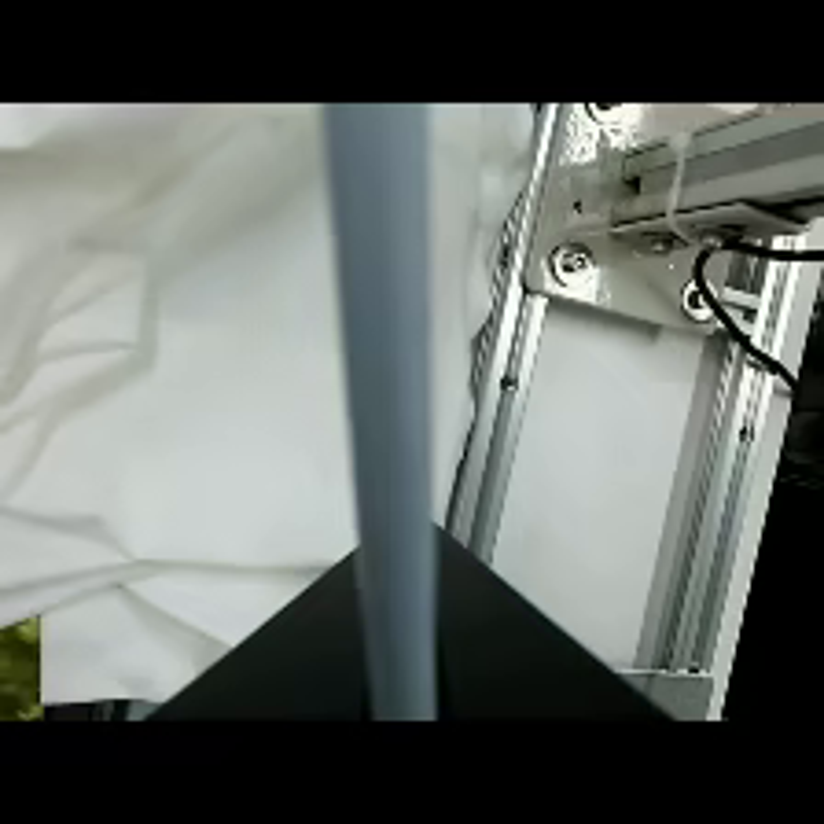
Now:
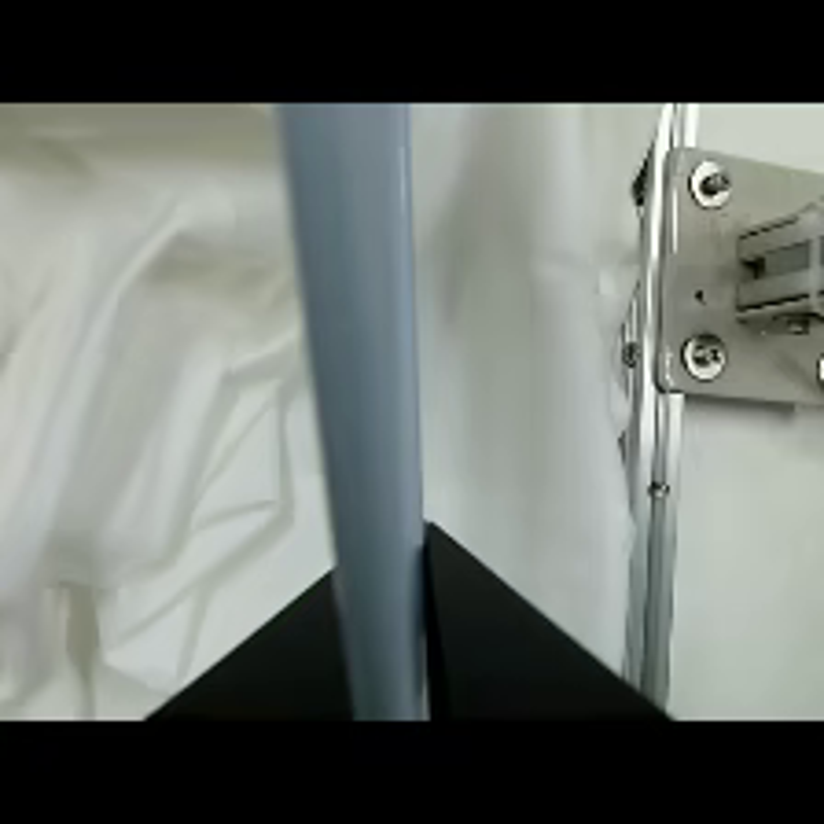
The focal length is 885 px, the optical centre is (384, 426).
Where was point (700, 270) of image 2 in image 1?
[583, 183]
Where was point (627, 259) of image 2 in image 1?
[517, 162]
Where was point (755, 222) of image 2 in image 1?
[640, 141]
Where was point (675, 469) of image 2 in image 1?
[529, 367]
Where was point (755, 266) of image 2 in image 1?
[635, 185]
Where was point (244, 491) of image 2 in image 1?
[104, 326]
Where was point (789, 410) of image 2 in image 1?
[652, 332]
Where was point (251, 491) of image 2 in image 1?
[112, 327]
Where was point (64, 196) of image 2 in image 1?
out of view
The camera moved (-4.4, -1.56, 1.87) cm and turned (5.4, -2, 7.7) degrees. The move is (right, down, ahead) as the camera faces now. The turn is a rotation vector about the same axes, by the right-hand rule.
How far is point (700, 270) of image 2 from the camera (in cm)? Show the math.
Match in image 1: (583, 183)
Lens distortion: small
Corrected for the turn = (583, 183) rotated by (-5.4, 2, -7.7) degrees = (582, 243)
Disparity in x = 582 - 700 = -118 px
Pixels from centre = 582 - 384 = 198 px
Depth = (focal length * move right - pixels from centre * move ahead) / disparity = (885 * (-4.4) - 198 * 1.87) / (-118) = (-3894 - 370.26) / (-118) = -4264.26 / (-118) = 36.1 cm
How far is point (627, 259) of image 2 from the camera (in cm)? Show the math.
Match in image 1: (517, 162)
Lens distortion: small
Corrected for the turn = (517, 162) rotated by (-5.4, 2, -7.7) degrees = (515, 232)
Disparity in x = 515 - 627 = -112 px
Pixels from centre = 515 - 384 = 131 px
Depth = (focal length * move right - pixels from centre * move ahead) / disparity = (885 * (-4.4) - 131 * 1.87) / (-112) = (-3894 - 244.97) / (-112) = -4138.97 / (-112) = 37.0 cm
